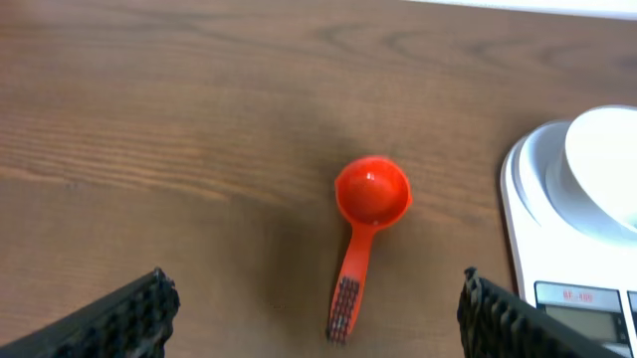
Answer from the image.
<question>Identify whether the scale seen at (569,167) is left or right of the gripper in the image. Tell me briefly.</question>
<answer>Right, I think.</answer>
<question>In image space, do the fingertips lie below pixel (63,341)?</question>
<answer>No.</answer>
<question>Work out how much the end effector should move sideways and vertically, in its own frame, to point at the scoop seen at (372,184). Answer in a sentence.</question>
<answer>The gripper should go 4.7 centimetres right and 6.2 centimetres down.</answer>
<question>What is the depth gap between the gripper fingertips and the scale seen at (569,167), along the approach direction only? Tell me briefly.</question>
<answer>Looks like 14.3 centimetres.</answer>
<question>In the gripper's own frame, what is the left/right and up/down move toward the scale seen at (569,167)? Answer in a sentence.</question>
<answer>Go 18.1 centimetres right and 2.2 centimetres down.</answer>
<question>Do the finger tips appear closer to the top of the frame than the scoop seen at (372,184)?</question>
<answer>No.</answer>
